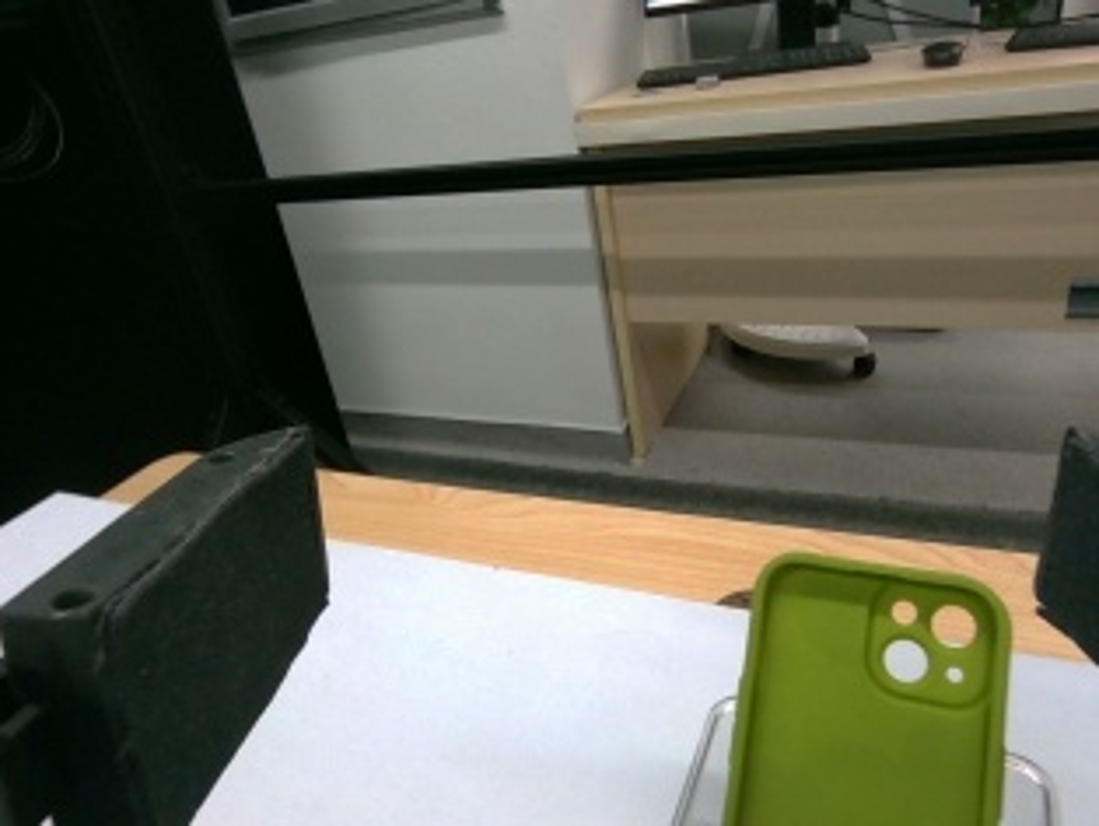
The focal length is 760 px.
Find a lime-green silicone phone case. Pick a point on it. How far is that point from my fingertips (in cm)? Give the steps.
Where the fingertips would meet: pixel (671, 449), depth ≈ 11.2 cm
Lime-green silicone phone case: pixel (866, 747), depth ≈ 22.9 cm
Forward = object depth - fingertip depth = 22.9 - 11.2 = 11.7 cm
Right of the fingertips ≈ 6.8 cm
Down from the fingertips ≈ 9.7 cm
Straight-line distance = √(forward² + right² + down²) = √(11.7² + 6.8² + 9.7²) = 16.6 cm
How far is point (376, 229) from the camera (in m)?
1.611
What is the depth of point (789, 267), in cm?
136.9
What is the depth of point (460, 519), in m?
0.529
